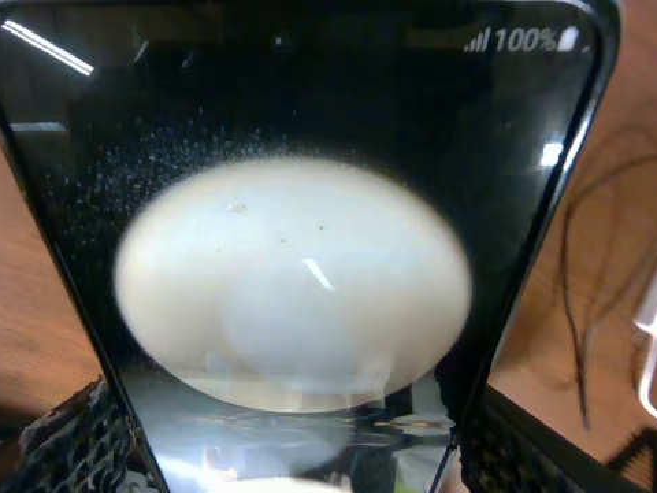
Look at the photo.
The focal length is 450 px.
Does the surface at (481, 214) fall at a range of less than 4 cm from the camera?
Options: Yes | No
No
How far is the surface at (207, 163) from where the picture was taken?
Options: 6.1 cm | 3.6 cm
6.1 cm
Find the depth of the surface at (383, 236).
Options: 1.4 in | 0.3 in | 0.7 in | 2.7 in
2.7 in
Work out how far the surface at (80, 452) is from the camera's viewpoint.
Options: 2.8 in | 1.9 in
2.8 in
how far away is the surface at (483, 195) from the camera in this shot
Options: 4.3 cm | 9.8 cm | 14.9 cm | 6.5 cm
6.5 cm
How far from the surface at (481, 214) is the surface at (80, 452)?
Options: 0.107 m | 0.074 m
0.074 m
